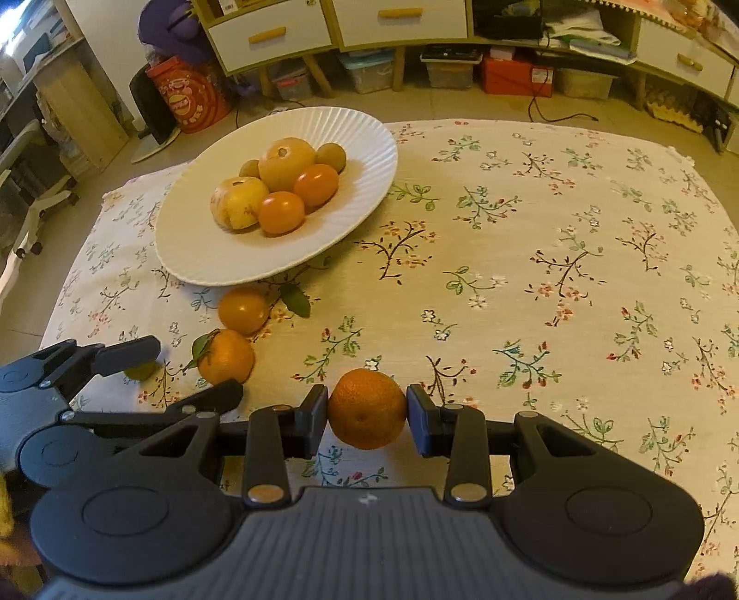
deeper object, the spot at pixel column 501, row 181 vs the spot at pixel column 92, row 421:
the spot at pixel column 501, row 181
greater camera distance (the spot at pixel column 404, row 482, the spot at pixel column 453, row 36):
the spot at pixel column 453, row 36
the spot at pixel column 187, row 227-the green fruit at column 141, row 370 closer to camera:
the green fruit at column 141, row 370
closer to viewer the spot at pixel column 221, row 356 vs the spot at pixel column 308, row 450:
the spot at pixel column 308, row 450
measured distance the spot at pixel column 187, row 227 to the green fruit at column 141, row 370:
123 mm
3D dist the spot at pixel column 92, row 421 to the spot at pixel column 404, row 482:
155 mm
